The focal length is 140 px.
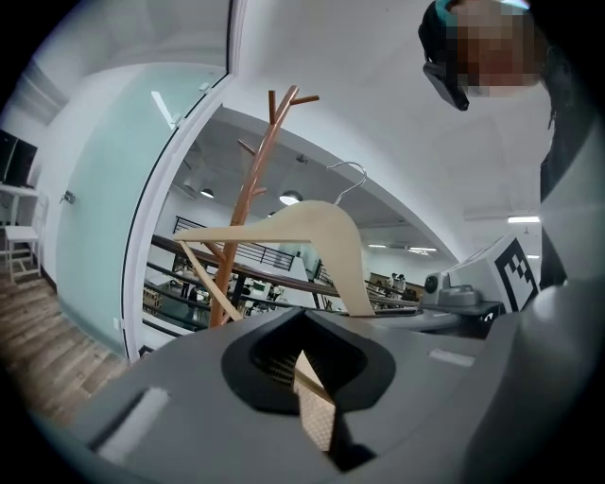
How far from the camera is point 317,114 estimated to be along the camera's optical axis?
4.002ft

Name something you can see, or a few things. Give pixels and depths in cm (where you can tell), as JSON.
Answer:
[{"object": "coat rack", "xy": [249, 197], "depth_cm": 34.0}, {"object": "metal hook", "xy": [364, 172]}, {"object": "frosted glass wall", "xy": [103, 216]}, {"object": "hanger", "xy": [321, 236]}]

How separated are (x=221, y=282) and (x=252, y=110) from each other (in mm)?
1431

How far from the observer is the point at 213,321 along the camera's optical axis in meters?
0.33

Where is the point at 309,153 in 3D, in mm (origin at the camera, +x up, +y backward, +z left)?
(859, -1309, -78)

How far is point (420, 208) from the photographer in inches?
70.13

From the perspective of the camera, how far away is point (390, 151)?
1613 mm

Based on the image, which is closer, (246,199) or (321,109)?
(246,199)

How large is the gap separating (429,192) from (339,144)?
2.03 meters

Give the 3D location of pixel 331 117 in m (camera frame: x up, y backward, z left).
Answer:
(1.348, -1.284, -0.328)

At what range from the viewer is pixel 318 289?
1.38 metres

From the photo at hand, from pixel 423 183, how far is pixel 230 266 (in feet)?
9.65

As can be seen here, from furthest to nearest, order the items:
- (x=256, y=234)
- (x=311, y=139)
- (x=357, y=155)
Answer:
(x=357, y=155)
(x=311, y=139)
(x=256, y=234)

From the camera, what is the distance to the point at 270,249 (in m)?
7.44

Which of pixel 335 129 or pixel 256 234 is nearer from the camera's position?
pixel 256 234

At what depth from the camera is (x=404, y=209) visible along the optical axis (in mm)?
1704

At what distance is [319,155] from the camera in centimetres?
129.9

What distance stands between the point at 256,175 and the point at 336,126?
1511 millimetres
